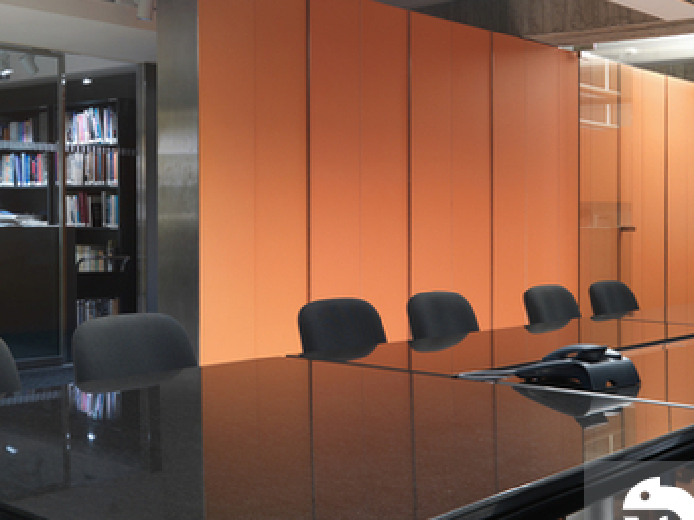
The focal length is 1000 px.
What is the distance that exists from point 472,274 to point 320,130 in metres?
2.17

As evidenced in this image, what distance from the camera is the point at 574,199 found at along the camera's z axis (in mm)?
9478

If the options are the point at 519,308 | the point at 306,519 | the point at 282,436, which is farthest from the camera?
the point at 519,308

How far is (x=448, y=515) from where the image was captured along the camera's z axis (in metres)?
1.53

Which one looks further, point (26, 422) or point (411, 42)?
point (411, 42)

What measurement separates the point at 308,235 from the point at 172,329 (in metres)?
3.26

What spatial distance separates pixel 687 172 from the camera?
36.5 feet

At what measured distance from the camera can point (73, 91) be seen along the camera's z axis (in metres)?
9.97

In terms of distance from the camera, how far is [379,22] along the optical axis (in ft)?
23.3

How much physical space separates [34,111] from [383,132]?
9.37 feet

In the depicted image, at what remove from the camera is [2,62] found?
25.3 ft

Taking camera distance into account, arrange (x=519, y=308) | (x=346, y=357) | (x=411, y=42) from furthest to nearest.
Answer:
(x=519, y=308), (x=411, y=42), (x=346, y=357)

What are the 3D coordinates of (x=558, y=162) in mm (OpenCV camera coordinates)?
(1938, -906, 9269)

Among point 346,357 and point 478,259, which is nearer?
point 346,357

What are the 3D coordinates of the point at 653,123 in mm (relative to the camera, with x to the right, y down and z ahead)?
(3194, -1446, 10590)

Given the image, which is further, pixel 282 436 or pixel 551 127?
pixel 551 127

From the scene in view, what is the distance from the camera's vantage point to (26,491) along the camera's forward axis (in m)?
1.64

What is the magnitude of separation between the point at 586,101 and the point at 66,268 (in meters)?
5.10

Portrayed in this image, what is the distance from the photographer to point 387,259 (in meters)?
7.21

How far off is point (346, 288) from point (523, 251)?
2476 millimetres

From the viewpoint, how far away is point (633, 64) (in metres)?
10.5

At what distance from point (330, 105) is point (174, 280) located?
1681 millimetres

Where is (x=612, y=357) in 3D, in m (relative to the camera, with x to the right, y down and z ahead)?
(0.76, 0.27, 2.96)
